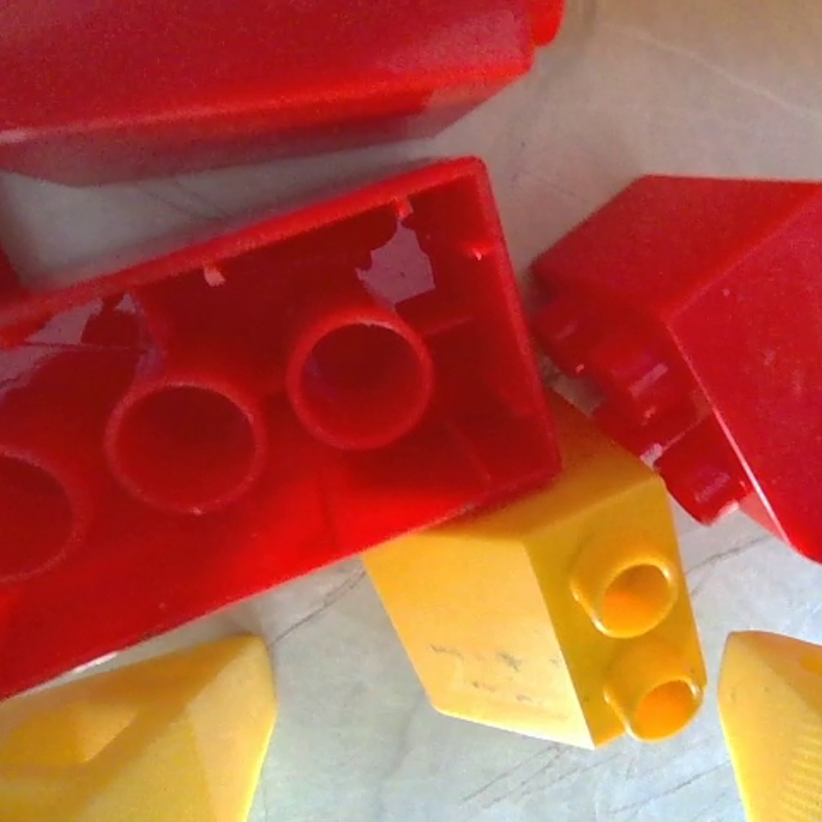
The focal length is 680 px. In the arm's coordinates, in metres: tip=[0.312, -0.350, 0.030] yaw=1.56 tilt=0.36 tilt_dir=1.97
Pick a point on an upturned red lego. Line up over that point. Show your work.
Upturned red lego: pixel (261, 411)
Where the gripper would land: (496, 667)
Gap right in the picture: about -0.026 m
Gap up in the picture: about 0.045 m
Picture right, in the arm's axes = (cos(yaw), sin(yaw)) = (cos(1.56), sin(1.56)) = (0.011, 1.000)
Picture up, in the arm's axes = (-sin(yaw), cos(yaw)) = (-1.000, 0.011)
Move = gap right * picture right + gap up * picture up = -0.026 * (0.011, 1.000) + 0.045 * (-1.000, 0.011) = (-0.045, -0.026) m
Target = tip + move = (0.312, -0.350) + (-0.045, -0.026) = (0.267, -0.376) m
Length of the move = sqrt((-0.045)^2 + (-0.026)^2) = 0.052 m
Lined up already (within 0.02 m)? 0.052 >= 0.02, so no
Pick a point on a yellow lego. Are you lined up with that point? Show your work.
Yellow lego: pixel (543, 608)
Where the gripper would land: (496, 667)
Gap right in the picture: about -0.002 m
Gap up in the picture: about 0.023 m
Picture right, in the arm's axes = (cos(yaw), sin(yaw)) = (cos(1.56), sin(1.56)) = (0.011, 1.000)
Picture up, in the arm's axes = (-sin(yaw), cos(yaw)) = (-1.000, 0.011)
Move = gap right * picture right + gap up * picture up = -0.002 * (0.011, 1.000) + 0.023 * (-1.000, 0.011) = (-0.023, -0.002) m
Target = tip + move = (0.312, -0.350) + (-0.023, -0.002) = (0.289, -0.352) m
Length of the move = sqrt((-0.023)^2 + (-0.002)^2) = 0.023 m
Lined up (within 0.02 m)? 0.023 >= 0.02, so no
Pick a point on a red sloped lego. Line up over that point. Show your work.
Red sloped lego: pixel (757, 360)
Where the gripper would land: (496, 667)
Gap right in the picture: about 0.016 m
Gap up in the picture: about 0.047 m
Picture right, in the arm's axes = (cos(yaw), sin(yaw)) = (cos(1.56), sin(1.56)) = (0.011, 1.000)
Picture up, in the arm's axes = (-sin(yaw), cos(yaw)) = (-1.000, 0.011)
Move = gap right * picture right + gap up * picture up = 0.016 * (0.011, 1.000) + 0.047 * (-1.000, 0.011) = (-0.047, 0.017) m
Target = tip + move = (0.312, -0.350) + (-0.047, 0.017) = (0.265, -0.333) m
Length of the move = sqrt((-0.047)^2 + 0.017^2) = 0.050 m
Lined up already (within 0.02 m)? 0.050 >= 0.02, so no
